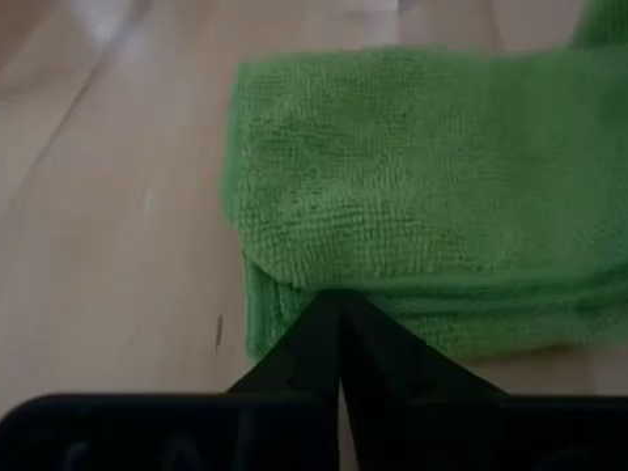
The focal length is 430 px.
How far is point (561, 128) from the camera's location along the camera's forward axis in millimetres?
140

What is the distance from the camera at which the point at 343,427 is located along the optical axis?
102 mm

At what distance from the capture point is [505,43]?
0.192 m

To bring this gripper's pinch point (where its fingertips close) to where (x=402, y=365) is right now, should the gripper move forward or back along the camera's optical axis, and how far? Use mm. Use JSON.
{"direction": "back", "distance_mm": 43}

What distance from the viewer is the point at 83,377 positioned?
111 mm

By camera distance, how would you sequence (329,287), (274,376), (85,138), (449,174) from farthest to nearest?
(85,138) > (449,174) > (329,287) > (274,376)

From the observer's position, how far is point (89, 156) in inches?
6.29

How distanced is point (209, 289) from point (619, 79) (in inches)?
5.96

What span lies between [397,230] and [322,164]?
0.032m

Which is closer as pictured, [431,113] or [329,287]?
[329,287]

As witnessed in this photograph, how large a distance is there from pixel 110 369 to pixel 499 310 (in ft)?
0.342

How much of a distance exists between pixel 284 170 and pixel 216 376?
60mm

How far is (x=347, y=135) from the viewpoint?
0.436 feet

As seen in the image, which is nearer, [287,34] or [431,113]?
[431,113]

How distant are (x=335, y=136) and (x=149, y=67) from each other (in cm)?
11.1

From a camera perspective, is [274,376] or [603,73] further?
[603,73]

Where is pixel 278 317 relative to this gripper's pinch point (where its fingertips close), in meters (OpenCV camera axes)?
(-0.017, 0.001, 0.001)

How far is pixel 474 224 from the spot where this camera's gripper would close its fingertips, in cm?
4.4

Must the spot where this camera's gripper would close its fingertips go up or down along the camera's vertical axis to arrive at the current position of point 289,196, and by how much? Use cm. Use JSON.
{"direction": "up", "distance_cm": 3.1}

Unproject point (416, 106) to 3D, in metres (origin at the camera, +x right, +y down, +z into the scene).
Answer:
(0.034, -0.043, 0.141)

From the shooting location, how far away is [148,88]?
0.183 meters

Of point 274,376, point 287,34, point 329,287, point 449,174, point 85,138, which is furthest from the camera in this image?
point 287,34

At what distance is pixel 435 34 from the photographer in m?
0.199

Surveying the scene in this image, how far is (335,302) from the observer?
0.309 ft

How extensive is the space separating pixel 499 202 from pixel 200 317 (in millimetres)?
93

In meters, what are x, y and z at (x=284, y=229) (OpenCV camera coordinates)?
(-0.008, -0.001, 0.110)

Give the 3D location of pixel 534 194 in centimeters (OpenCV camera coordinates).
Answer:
(6.6, -1.2, 12.7)
